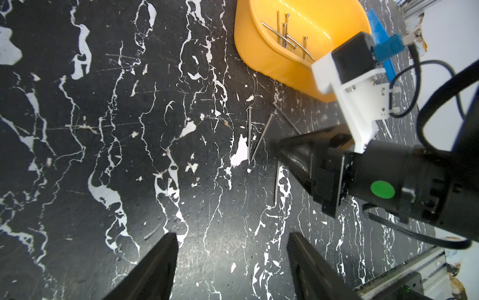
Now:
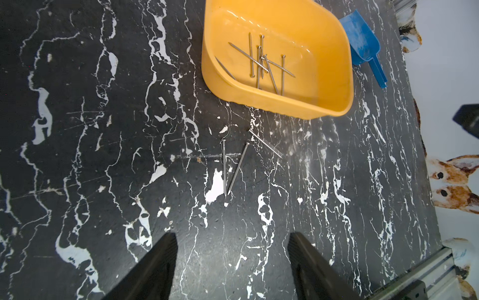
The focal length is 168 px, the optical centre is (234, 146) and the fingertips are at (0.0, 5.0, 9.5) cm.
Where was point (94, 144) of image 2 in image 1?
[130, 89]
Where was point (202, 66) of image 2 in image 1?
[235, 31]
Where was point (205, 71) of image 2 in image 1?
[239, 34]
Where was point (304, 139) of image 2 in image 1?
[321, 121]
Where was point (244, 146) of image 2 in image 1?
[268, 117]
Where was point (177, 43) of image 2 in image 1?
[212, 7]
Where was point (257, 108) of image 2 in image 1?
[281, 82]
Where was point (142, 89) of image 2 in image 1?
[177, 45]
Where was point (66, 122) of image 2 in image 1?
[105, 63]
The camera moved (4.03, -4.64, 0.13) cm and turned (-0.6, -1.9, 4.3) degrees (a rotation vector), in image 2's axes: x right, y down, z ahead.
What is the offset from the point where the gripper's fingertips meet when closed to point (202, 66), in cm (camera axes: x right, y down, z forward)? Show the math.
Match in image 1: (235, 31)
Lens distortion: small
Corrected for the turn = (235, 31) rotated by (0.6, 1.9, -4.3) degrees = (232, 28)
Disparity in y = 28 - 66 = -38 px
Pixels from centre = 28 - 146 = -118 px
Depth = (focal length * move down - pixels from centre * move ahead) / disparity = (168 * (-4.64) - (-118) * 0.13) / (-38) = (-779.52 - (-15.34)) / (-38) = -764.18 / (-38) = 20.1 cm
Right of the camera ~ -3.8 cm
Down from the camera ~ -9.0 cm
From the fingertips = (right, down, depth) - fingertips = (-3.8, -9.0, 20.1) - (0.0, 5.0, 9.5) = (-3.8, -14.0, 10.6) cm
Would the fingertips close on that exact spot? no
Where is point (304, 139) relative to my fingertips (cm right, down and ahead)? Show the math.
Match in image 1: (321, 121)
Lens distortion: small
Corrected for the turn = (321, 121) rotated by (0.6, 1.9, -4.3) degrees = (326, 112)
Disparity in y = 112 - 139 = -27 px
Pixels from centre = 112 - 146 = -34 px
Depth = (focal length * move down - pixels from centre * move ahead) / disparity = (168 * (-4.64) - (-34) * 0.13) / (-27) = (-779.52 - (-4.42)) / (-27) = -775.1 / (-27) = 28.7 cm
Right of the camera = (x - centre x) * depth / focal length = (304 - 234) * 28.7 / 168 = 12.0 cm
Down from the camera = (y - centre y) * depth / focal length = (139 - 146) * 28.7 / 168 = -1.2 cm
From the fingertips = (right, down, depth) - fingertips = (12.0, -1.2, 28.7) - (0.0, 5.0, 9.5) = (12.0, -6.2, 19.2) cm
Would the fingertips close on that exact spot? no
